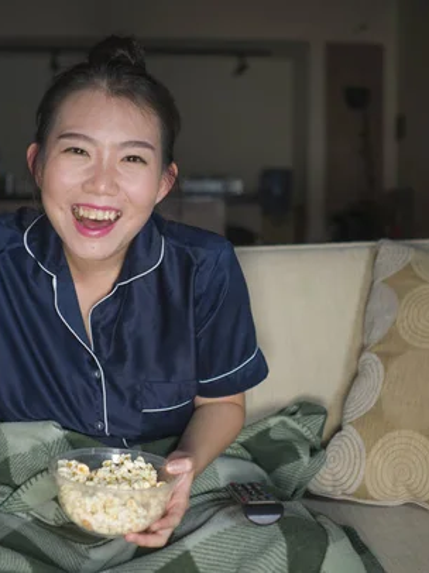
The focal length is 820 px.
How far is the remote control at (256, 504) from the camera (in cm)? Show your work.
Opposite edges: (231, 483), (277, 521)
Real size across the view ≈ 8.8 cm
Size in pixels = √((277 − 231)² + (521 − 483)²) = 60 px
Depth = focal length × real size ÷ size in pixels = 820 × 8.8 ÷ 60 = 120.3 cm
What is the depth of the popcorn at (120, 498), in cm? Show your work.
Opposite edges: (55, 484), (174, 484)
Real size across the view ≈ 15.4 cm
Size in pixels = 174 − 55 = 119 px
Depth = focal length × real size ÷ size in pixels = 820 × 15.4 ÷ 119 = 106.1 cm
